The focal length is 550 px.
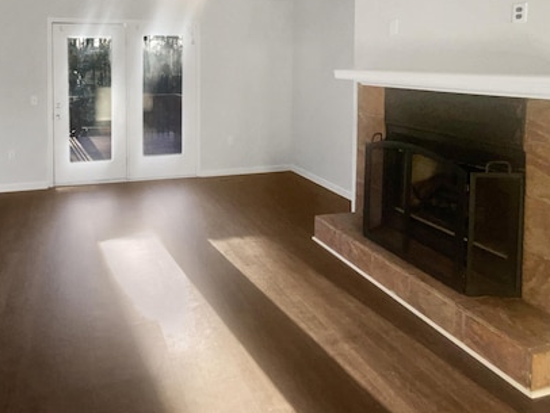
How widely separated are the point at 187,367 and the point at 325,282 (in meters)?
1.41

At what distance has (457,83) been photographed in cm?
315

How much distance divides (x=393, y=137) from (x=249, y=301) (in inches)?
64.5

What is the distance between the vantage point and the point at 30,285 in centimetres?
369

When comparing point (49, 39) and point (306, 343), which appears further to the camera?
point (49, 39)

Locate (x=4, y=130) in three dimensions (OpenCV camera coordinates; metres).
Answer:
(-3.22, -0.90, 6.22)

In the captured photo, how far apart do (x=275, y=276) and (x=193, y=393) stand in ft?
5.00

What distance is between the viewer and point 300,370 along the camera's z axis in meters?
2.80

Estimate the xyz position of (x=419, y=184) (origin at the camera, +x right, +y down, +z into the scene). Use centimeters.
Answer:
(97, -15, 384)

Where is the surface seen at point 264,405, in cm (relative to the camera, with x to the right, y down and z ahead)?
(-5, 88, 249)

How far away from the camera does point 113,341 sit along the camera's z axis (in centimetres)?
298

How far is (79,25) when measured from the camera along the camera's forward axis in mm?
6390

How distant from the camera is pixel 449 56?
11.4 ft

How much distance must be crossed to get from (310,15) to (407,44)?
337 cm

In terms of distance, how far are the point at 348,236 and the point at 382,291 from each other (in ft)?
1.95

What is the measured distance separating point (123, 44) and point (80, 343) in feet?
15.6

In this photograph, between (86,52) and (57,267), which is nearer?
(57,267)

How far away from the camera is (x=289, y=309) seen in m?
3.47

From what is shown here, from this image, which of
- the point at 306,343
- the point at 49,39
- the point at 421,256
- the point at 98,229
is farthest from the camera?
the point at 49,39

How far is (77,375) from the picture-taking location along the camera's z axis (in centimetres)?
265

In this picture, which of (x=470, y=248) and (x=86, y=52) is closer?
(x=470, y=248)

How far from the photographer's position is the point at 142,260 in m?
4.23

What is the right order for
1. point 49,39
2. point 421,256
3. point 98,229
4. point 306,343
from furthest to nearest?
point 49,39 → point 98,229 → point 421,256 → point 306,343
